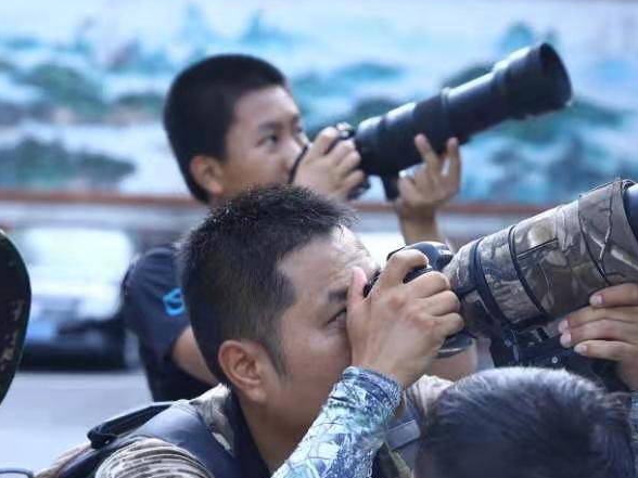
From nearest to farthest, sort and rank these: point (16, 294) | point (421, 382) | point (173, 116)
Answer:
point (16, 294) → point (421, 382) → point (173, 116)

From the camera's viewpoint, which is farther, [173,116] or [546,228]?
[173,116]

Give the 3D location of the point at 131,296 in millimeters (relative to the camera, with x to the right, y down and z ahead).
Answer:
(-338, 104, 3671)

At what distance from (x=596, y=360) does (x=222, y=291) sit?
0.49m

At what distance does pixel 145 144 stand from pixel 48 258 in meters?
3.01

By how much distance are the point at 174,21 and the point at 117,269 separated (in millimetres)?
3518

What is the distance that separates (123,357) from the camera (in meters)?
16.0

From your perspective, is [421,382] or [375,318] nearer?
[375,318]

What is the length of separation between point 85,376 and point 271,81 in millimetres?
11454

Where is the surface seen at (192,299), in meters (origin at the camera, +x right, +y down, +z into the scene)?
(-0.17, 0.08, 2.67)

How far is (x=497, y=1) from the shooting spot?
19.3 metres

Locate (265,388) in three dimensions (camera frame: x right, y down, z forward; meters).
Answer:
(-0.07, 0.19, 2.58)

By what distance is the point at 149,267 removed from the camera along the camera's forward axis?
3.68m

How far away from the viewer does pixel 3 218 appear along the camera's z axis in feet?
63.8

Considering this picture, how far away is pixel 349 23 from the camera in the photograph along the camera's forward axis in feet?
63.3

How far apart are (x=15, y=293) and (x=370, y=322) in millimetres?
419

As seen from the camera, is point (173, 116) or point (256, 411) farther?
point (173, 116)

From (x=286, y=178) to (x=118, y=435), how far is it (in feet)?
3.85

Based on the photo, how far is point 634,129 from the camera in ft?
63.3

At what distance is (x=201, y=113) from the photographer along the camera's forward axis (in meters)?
3.93

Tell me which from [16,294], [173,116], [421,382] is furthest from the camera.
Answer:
[173,116]

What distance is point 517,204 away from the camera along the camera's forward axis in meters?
19.4

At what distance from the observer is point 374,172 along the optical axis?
364cm
